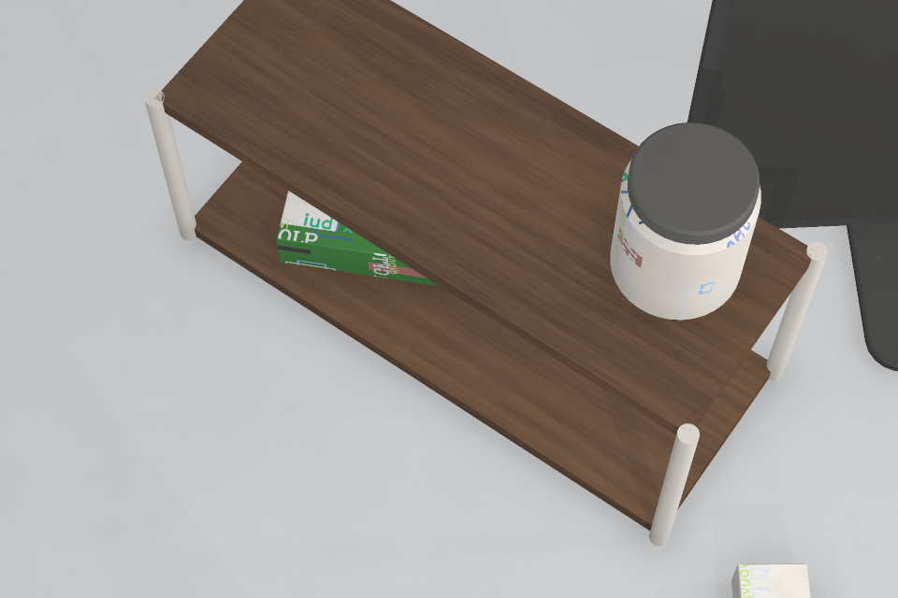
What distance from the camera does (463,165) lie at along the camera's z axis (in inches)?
50.24

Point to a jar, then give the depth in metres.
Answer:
[685,220], 1.127 metres

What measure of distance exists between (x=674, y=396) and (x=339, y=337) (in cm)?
32.1

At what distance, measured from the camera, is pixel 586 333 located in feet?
4.007

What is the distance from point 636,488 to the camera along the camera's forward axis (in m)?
1.364

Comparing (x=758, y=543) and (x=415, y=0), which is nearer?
(x=758, y=543)

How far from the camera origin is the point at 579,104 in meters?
1.521

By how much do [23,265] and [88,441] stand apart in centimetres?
15.6

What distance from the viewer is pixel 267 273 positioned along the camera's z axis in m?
1.441

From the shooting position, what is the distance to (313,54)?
4.316ft

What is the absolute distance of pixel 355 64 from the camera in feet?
4.303

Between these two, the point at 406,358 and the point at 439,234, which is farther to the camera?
the point at 406,358

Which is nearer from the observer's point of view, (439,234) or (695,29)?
(439,234)

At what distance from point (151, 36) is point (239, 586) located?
0.469m

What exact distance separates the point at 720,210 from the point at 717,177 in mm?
23

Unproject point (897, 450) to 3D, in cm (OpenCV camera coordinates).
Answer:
(32.3, 10.9, 139.0)

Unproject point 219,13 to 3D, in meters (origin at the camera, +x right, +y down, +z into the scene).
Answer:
(-0.186, -0.231, 1.560)

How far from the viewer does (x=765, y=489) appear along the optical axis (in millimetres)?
1377
